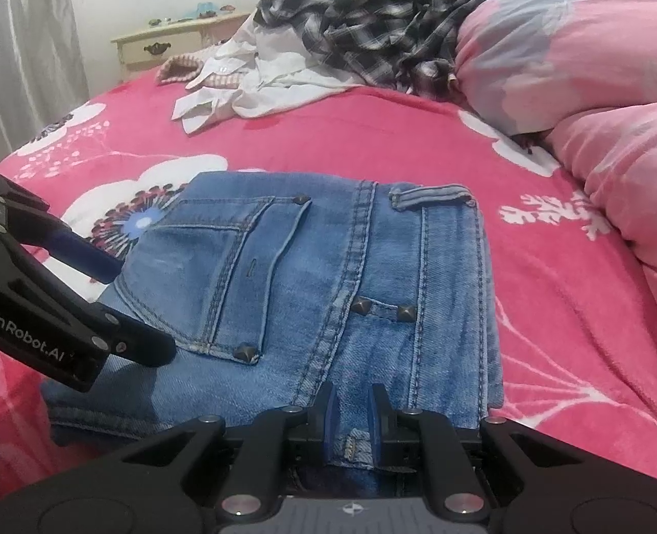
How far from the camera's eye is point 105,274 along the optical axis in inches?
8.48

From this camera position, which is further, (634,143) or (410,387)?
(634,143)

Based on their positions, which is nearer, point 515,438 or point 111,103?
point 515,438

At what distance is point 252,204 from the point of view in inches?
9.72

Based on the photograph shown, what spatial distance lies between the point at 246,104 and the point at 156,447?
20.20 inches

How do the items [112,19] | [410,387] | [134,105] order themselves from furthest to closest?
[112,19]
[134,105]
[410,387]

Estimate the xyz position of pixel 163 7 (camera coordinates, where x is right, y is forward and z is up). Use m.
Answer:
(-0.754, 1.294, 1.177)

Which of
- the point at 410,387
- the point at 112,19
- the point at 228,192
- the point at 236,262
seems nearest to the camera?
the point at 410,387

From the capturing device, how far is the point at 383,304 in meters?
0.192

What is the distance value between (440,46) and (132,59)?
4.620ft

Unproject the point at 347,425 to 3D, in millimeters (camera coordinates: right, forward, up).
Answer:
(7, 136, -60)

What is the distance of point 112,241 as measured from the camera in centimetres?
29.8

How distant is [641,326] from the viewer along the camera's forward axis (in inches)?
8.17

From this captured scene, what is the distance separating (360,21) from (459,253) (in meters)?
0.533

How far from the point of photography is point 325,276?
0.672ft

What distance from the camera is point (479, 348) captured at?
0.165 meters

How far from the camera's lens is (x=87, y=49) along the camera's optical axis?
1.220 m

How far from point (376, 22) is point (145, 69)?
1248 millimetres

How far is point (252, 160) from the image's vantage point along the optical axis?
0.388 meters

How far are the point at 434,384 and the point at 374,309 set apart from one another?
0.050 metres

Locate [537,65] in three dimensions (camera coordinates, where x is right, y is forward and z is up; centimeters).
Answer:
(22.1, 32.4, 22.6)

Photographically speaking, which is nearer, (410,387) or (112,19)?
(410,387)

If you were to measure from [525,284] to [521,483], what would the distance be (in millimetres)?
216
